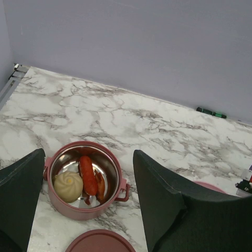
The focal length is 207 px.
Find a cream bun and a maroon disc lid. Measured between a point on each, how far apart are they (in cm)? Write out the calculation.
Cream bun: pixel (68, 184), depth: about 40.0 cm
Maroon disc lid: pixel (99, 243), depth: about 37.8 cm
Difference across the image: about 11.8 cm
Depth difference = 40.0 - 37.8 = 2.2 cm
Distance = sqrt(difference across the image^2 + depth difference^2) = sqrt(11.8^2 + 2.2^2) = 12.0 cm
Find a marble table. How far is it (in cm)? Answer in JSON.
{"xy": [148, 126], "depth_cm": 58.7}
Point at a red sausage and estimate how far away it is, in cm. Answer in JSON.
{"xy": [86, 175], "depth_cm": 42.6}
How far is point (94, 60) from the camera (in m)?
0.617
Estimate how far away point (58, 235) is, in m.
0.379
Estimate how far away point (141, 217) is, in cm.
42.6
